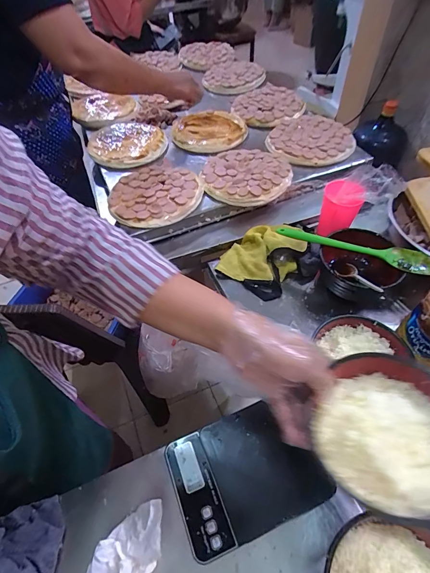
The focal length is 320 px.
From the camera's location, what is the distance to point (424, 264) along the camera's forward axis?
54.0 centimetres

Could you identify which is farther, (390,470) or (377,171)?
(377,171)

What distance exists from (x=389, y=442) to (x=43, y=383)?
1.419ft

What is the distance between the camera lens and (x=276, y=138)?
79.6 cm

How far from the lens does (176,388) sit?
2.533 feet

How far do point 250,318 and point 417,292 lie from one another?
0.433 metres

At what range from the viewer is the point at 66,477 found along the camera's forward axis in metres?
0.511

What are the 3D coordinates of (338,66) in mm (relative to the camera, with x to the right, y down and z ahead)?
(718, -1283, 1875)

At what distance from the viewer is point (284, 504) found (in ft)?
1.223

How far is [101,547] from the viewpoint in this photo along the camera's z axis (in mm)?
349

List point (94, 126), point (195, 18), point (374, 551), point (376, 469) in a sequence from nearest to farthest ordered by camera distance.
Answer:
point (376, 469) → point (374, 551) → point (94, 126) → point (195, 18)

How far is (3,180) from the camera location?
213 millimetres

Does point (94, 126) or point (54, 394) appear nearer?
point (54, 394)

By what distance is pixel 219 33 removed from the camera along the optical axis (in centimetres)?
195.2

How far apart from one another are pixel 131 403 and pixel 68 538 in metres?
0.803

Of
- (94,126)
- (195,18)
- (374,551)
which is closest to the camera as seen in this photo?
(374,551)

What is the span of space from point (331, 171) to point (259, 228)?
0.776 ft

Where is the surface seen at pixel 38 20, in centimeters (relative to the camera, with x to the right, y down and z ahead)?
(-32.2, -48.5, 58.9)

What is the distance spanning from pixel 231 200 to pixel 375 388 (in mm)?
458

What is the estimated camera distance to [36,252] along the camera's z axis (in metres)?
0.278

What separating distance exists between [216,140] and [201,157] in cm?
7.1

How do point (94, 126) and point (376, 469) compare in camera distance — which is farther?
point (94, 126)

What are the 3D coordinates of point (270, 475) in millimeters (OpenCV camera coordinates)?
(67, 230, 392)
